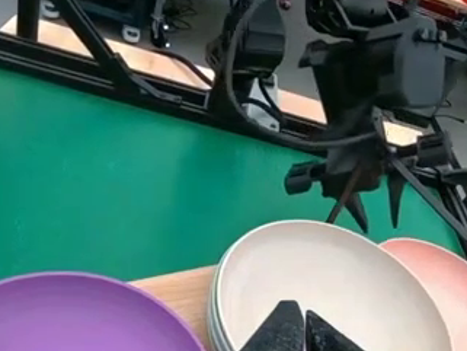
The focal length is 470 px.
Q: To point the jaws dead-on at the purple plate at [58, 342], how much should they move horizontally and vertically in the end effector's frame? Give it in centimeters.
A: left by 14.3 cm and down by 12.6 cm
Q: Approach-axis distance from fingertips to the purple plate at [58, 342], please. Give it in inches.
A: 7.2 in
